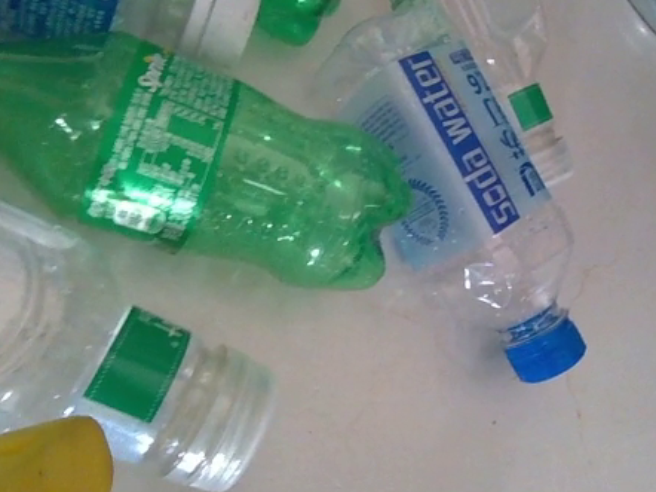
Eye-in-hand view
The green label is at a depth of 15.3 cm.
Along its own axes, the gripper should go toward the green bottle by 5.4 cm left and 1.6 cm up.
From the end effector fingertips to the blue cap it is 15.7 cm.
I need to move sideways to line up with the green label, and the move is 6.9 cm left.
The axial distance from the jaws to the green bottle is 9.1 cm.
